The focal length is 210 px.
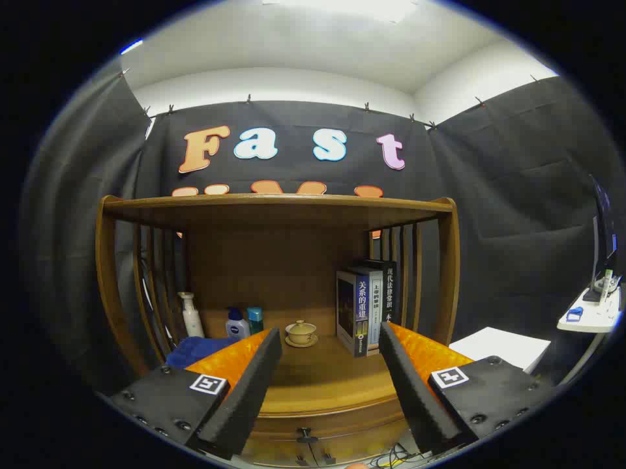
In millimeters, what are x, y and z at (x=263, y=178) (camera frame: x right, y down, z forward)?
(-249, -324, 1018)

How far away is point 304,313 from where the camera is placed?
0.60 metres

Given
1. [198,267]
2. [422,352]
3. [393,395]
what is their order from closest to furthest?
[422,352], [393,395], [198,267]

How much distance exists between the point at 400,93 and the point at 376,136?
3.301ft

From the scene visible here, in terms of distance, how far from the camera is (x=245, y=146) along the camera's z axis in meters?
1.02

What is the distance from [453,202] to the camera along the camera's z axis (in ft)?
1.03

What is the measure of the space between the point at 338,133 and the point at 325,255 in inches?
36.47

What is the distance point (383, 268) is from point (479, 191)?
1.06 meters

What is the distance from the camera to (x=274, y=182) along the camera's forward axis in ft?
3.37

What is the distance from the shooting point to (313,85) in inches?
51.06

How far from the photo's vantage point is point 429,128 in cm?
136.1

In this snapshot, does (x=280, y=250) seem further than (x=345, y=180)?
No

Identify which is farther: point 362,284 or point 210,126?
point 210,126

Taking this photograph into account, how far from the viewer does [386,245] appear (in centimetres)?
54.3

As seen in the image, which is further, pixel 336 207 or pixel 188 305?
pixel 188 305

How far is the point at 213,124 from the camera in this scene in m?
1.00

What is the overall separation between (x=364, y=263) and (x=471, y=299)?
0.92 m

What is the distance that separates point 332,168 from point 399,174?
17.00 inches

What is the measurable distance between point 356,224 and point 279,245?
0.776ft

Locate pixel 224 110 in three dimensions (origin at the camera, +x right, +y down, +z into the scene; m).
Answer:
(-0.564, -0.888, 1.025)

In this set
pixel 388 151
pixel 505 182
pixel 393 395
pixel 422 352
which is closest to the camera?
pixel 422 352

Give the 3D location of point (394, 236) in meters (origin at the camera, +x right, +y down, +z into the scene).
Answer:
(0.200, 0.003, 0.501)

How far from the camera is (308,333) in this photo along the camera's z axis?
0.51m
